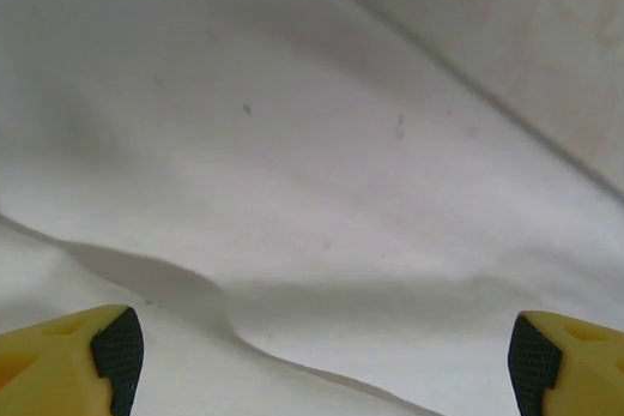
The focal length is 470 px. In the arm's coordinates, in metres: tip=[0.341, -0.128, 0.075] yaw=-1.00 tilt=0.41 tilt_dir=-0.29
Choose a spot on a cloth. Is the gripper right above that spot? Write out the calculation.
Cloth: pixel (207, 146)
Spot straight below the gripper: (265, 232)
Offset right in the picture ≈ -0.016 m
Offset up in the picture ≈ 0.028 m
Picture right, in the arm's axes = (cos(yaw), sin(yaw)) = (cos(-1.00), sin(-1.00)) = (0.540, -0.841)
Picture up, in the arm's axes = (-sin(yaw), cos(yaw)) = (0.841, 0.540)
Move = offset right × picture right + offset up × picture up = -0.016 × (0.540, -0.841) + 0.028 × (0.841, 0.540) = (0.015, 0.029) m
Goal = tip + move = (0.341, -0.128) + (0.015, 0.029) = (0.356, -0.099) m
Length of the move = √(0.015² + 0.029²) = 0.033 m
Lined up (within 0.02 m)? 0.033 ≥ 0.02, so no
